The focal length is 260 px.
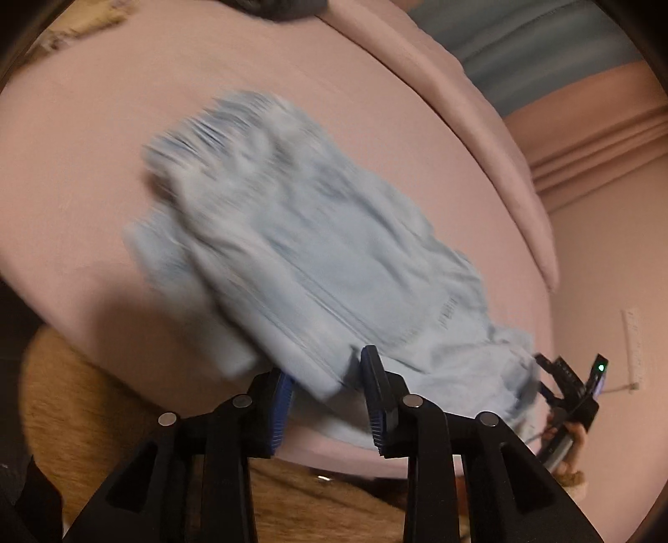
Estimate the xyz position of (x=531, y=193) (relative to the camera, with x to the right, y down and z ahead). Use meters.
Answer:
(0.780, -0.345, 0.756)

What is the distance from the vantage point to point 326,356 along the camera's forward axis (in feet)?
0.360

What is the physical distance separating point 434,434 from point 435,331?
0.386ft

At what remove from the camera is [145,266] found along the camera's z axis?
3.88 inches

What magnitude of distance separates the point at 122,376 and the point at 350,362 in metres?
0.109

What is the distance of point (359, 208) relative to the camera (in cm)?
16.1

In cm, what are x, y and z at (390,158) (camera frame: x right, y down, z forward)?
(6.9, -14.7, 28.3)

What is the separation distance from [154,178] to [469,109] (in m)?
0.725

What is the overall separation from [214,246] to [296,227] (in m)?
0.046

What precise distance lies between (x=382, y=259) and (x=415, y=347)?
0.060 m

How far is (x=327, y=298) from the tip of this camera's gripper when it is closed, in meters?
0.026

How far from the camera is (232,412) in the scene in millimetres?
65

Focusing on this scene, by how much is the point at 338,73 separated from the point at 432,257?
32.4cm

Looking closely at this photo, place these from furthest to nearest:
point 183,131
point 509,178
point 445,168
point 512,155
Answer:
point 512,155 > point 509,178 > point 445,168 > point 183,131

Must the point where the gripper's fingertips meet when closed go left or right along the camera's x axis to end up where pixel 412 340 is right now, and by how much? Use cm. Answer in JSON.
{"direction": "right", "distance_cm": 5.0}

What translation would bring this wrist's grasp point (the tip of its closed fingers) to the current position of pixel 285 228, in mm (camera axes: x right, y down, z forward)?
(-25, -62, 1)

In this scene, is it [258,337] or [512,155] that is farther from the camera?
[512,155]

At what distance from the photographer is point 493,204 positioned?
1.750 feet

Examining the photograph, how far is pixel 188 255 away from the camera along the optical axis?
4.15 inches

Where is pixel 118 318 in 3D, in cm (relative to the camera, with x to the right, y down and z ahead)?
(-9.8, 1.8, 8.6)

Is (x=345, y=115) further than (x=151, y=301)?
Yes

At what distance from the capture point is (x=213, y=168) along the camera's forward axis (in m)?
0.115

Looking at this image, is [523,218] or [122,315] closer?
[122,315]

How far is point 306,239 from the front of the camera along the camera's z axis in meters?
0.137

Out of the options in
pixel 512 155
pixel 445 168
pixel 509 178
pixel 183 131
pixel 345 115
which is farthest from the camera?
pixel 512 155

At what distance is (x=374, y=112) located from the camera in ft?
1.004

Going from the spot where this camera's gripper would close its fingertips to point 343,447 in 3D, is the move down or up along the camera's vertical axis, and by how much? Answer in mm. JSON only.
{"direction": "down", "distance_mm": 62}
